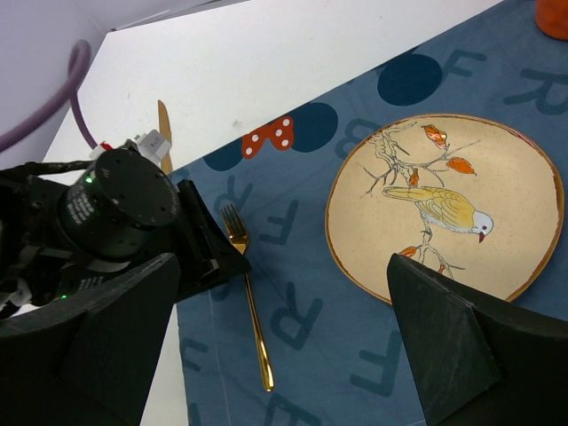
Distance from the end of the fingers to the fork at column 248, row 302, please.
25.1 cm
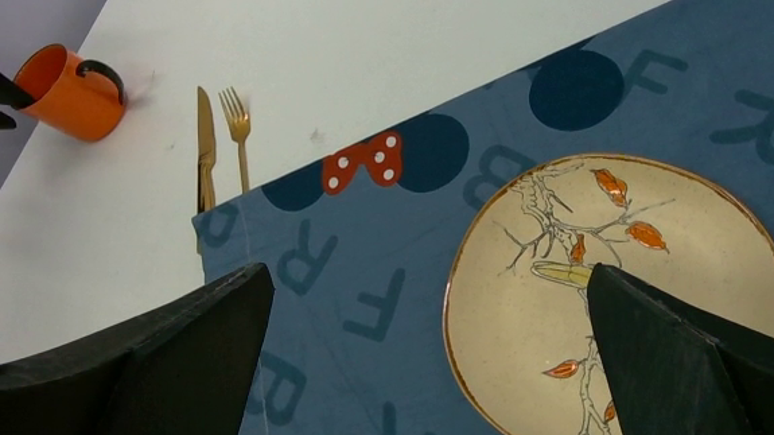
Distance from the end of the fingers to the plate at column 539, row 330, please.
21.4 cm
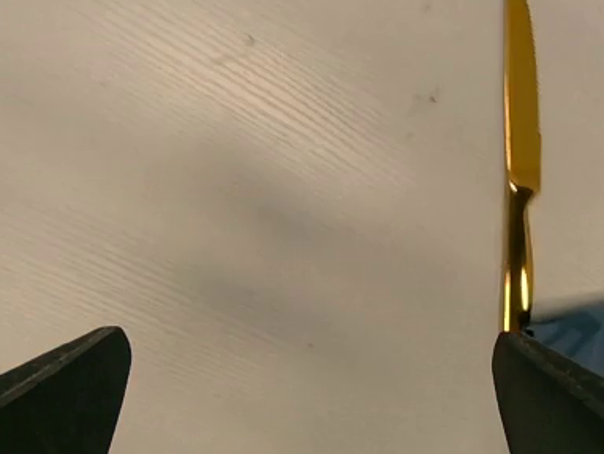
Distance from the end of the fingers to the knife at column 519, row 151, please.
22.2 cm
